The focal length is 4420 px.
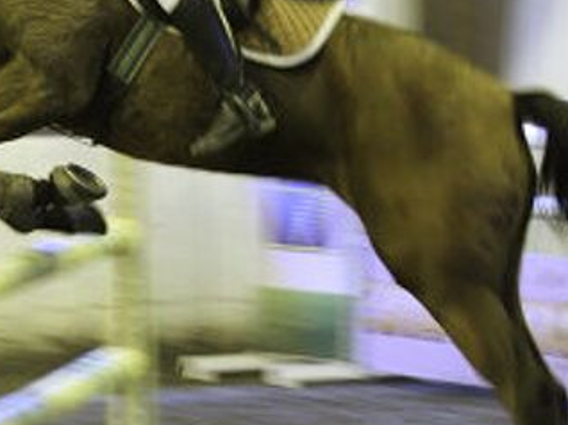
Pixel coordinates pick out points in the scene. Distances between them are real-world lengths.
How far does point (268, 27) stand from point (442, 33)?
361 inches

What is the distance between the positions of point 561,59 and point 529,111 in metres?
10.9

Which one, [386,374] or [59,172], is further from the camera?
[386,374]

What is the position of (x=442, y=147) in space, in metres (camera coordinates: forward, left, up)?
(10.60, -0.38, 0.16)

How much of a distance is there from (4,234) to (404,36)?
7.46 meters

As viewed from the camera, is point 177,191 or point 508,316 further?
point 177,191

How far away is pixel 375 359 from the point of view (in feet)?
58.6

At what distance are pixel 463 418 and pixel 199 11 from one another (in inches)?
246

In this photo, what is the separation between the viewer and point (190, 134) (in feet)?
34.4

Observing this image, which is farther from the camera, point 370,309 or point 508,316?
point 370,309

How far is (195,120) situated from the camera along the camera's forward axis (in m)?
10.5

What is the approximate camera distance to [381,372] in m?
17.8

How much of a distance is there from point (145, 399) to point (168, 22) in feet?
3.46

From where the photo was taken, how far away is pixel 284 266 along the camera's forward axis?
18357mm

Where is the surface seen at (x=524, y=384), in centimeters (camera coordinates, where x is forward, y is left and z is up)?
(1034, -56, -40)

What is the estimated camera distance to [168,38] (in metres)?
10.4

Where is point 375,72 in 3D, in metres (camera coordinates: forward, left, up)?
(10.66, -0.22, 0.34)

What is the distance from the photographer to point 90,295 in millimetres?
18542

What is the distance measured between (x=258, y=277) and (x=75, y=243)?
8808mm

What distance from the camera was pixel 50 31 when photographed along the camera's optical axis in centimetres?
1030

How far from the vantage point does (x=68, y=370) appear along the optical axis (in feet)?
33.8
